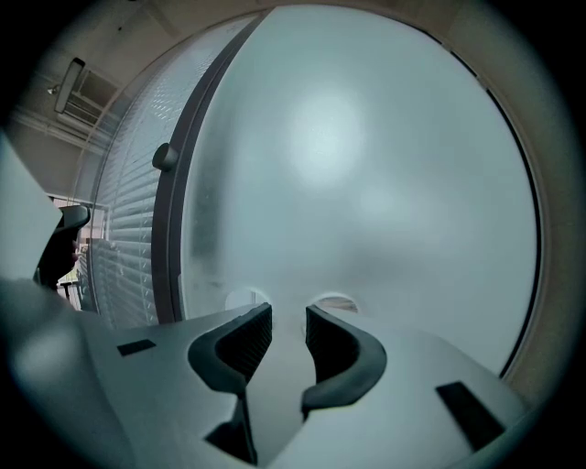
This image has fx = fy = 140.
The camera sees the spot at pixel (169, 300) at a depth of 6.8 in.
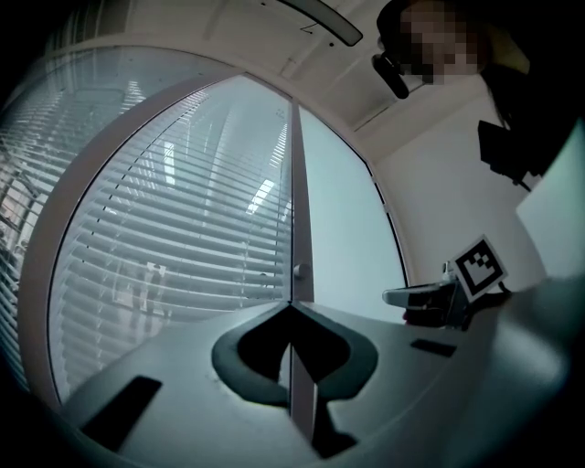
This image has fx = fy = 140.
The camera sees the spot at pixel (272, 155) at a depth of 14.6 in.
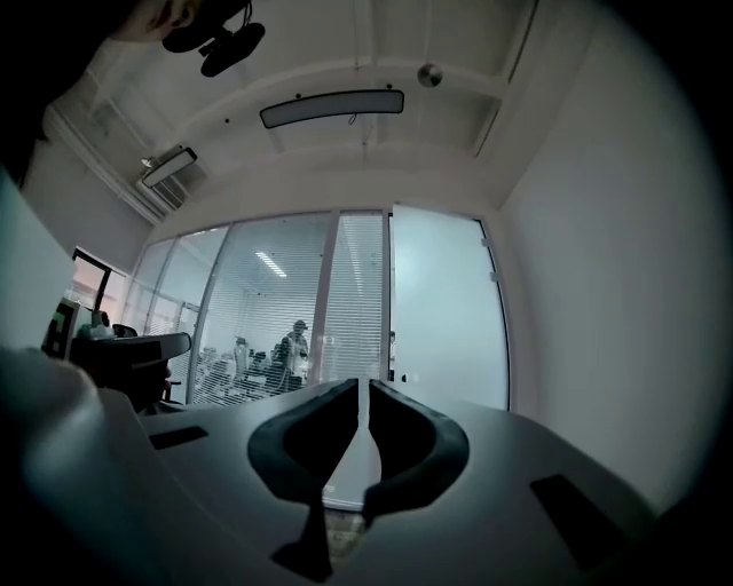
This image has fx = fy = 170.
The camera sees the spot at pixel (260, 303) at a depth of 47.6 in.
